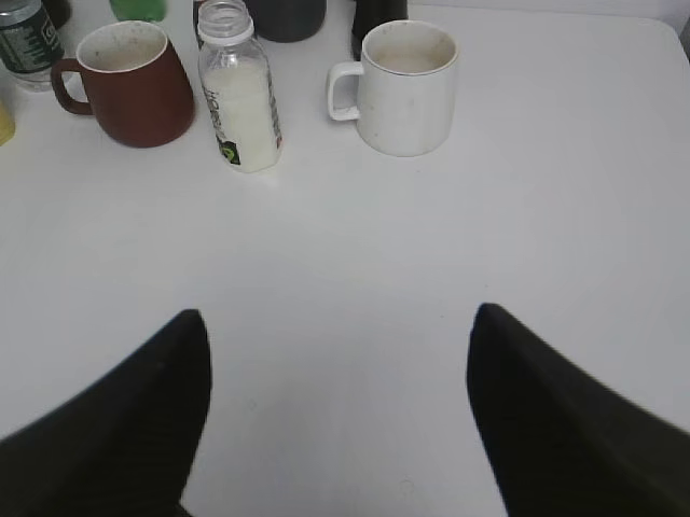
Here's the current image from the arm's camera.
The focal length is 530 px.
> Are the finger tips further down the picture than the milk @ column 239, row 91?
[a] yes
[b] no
a
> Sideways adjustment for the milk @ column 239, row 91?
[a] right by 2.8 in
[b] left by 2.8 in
b
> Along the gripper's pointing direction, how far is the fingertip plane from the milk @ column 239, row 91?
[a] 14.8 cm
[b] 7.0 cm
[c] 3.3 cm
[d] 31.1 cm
d
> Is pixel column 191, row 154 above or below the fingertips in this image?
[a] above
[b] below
a
